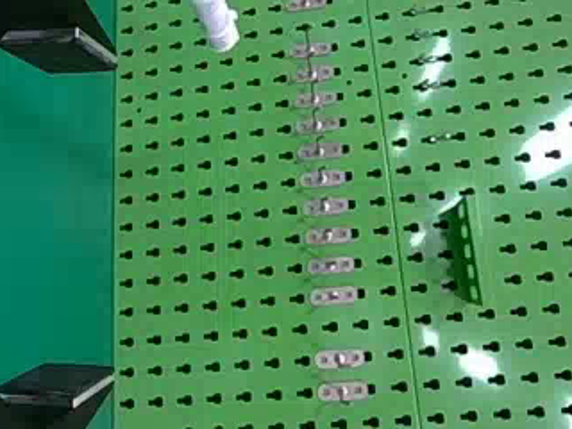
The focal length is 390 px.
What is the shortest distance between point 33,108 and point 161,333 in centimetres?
39.7

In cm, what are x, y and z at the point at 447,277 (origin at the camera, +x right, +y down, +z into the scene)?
(26.2, 10.3, 61.1)

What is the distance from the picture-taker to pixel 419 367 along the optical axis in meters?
0.594

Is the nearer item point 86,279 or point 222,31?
point 222,31

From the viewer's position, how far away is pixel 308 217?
0.663 m

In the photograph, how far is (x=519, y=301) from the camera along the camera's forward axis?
23.14 inches

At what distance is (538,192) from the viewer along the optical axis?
613 mm

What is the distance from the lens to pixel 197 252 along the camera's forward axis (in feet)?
2.236

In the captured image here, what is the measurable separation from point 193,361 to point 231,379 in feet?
0.231

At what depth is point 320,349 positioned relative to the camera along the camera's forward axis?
62.2 cm

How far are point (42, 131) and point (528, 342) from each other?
0.807 meters

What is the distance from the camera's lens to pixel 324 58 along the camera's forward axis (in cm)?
71.2

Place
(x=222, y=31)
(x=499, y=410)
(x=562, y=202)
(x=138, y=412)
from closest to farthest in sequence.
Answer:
(x=222, y=31) → (x=499, y=410) → (x=562, y=202) → (x=138, y=412)

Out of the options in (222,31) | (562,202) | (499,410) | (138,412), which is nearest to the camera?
(222,31)

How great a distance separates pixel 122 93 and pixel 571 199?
2.703 ft

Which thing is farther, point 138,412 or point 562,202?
point 138,412

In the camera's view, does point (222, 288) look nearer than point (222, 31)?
No

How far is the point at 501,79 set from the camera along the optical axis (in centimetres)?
66.0

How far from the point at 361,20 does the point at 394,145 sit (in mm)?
248

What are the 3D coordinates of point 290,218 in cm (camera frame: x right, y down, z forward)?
(0.8, 0.8, 66.7)

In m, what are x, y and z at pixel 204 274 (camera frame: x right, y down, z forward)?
(-0.143, 0.106, 0.691)

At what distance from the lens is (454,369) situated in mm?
585

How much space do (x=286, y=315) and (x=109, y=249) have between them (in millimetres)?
336
